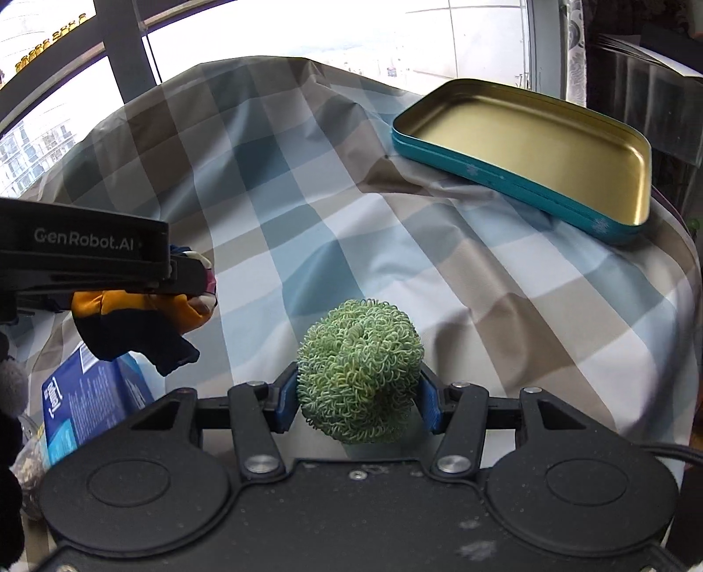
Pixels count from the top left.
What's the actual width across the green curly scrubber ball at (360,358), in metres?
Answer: 0.047 metres
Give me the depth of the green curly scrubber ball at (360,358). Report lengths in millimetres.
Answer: 111 millimetres
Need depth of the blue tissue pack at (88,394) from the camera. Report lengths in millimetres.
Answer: 158 millimetres
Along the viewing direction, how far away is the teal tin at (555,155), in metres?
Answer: 0.319 metres
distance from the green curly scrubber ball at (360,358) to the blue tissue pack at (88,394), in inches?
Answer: 7.8 inches
